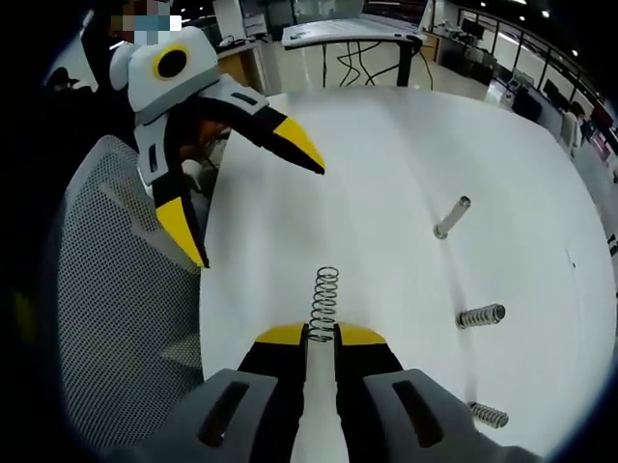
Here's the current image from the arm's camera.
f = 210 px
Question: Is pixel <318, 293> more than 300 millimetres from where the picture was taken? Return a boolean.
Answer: false

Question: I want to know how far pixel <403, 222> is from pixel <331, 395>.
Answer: The distance of pixel <403, 222> from pixel <331, 395> is about 181 millimetres.

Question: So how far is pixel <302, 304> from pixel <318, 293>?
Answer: Taking depth into account, pixel <302, 304> and pixel <318, 293> are 17 millimetres apart.

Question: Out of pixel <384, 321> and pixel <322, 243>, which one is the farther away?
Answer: Depth comparison of pixel <384, 321> and pixel <322, 243>: the farther is pixel <322, 243>.

